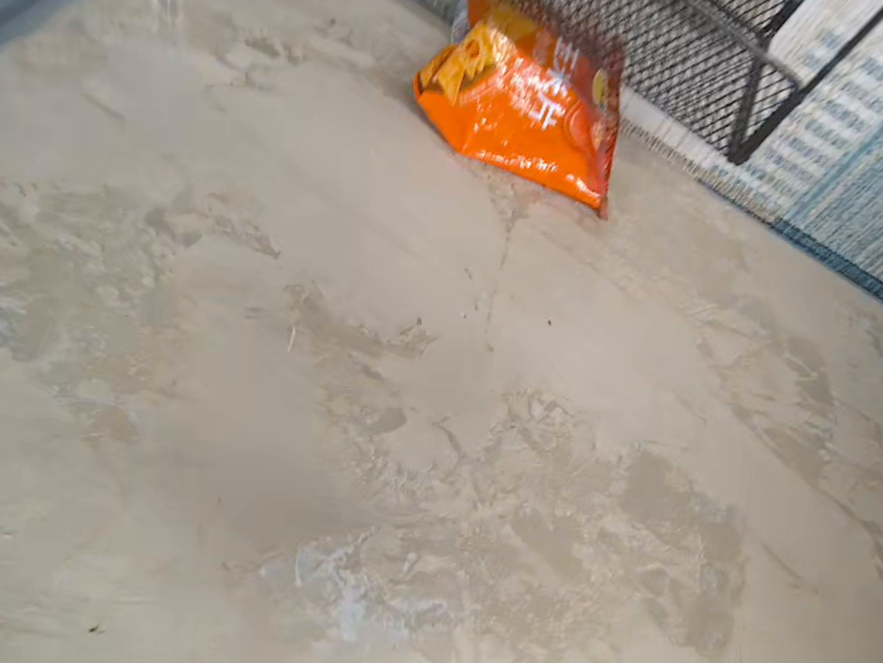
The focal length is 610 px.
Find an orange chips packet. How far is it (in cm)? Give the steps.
Location: (514, 95)
Edges: (440, 52), (616, 139)
Apparent size = sqrt((616 - 440)^2 + (139 - 52)^2) = 196 px
Physical size: about 11.6 cm
Distance = focal length * physical size / apparent size = 610 * 11.6 / 196 = 36.1 cm
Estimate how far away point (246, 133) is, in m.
0.31
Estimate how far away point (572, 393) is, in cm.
30.8
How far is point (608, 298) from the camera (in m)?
0.35
